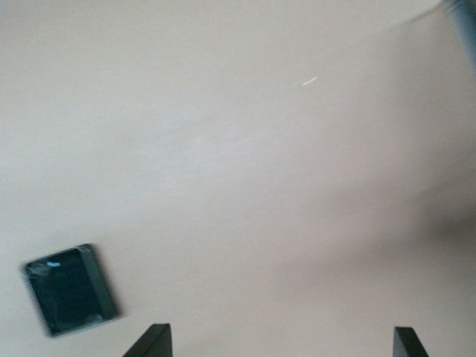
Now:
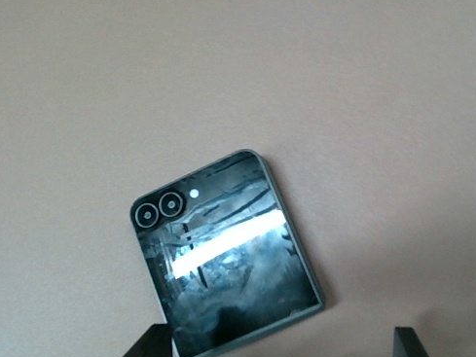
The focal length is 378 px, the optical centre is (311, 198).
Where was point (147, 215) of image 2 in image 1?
[29, 274]
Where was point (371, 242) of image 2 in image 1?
[142, 292]
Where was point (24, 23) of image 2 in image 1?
out of view
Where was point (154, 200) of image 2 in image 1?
[33, 267]
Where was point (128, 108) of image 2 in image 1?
[19, 208]
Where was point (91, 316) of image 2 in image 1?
[5, 313]
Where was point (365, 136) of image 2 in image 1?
[142, 242]
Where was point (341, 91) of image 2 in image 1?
[131, 218]
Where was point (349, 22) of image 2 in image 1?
[137, 181]
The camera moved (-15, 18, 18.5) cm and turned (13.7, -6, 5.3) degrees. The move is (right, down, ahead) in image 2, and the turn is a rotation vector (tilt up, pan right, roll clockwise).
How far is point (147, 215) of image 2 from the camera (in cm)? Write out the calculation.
Same point in image 1: (29, 274)
Lens distortion: small
Corrected for the turn = (29, 274) rotated by (-13.7, 6, -5.3) degrees = (78, 391)
Parallax in y = 391 − 215 = 176 px
Pixels from centre = 391 − 198 = 193 px
Depth = (focal length × move down − pixels from centre × move ahead) / parallax = (378 × 18 − 193 × 18.5) / 176 = (6804 − 3570.5) / 176 = 3233.5 / 176 = 18.4 cm
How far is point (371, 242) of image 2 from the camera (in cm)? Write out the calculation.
Same point in image 1: (142, 292)
Lens distortion: small
Corrected for the turn = (142, 292) rotated by (-13.7, 6, -5.3) degrees = (188, 405)
Parallax in x = 188 − 371 = -183 px
Pixels from centre = 188 − 311 = -123 px
Depth = (focal length × move right − pixels from centre × move ahead) / parallax = (378 × (-15) − (-123) × 18.5) / (-183) = (-5670 − (-2275.5)) / (-183) = -3394.5 / (-183) = 18.5 cm
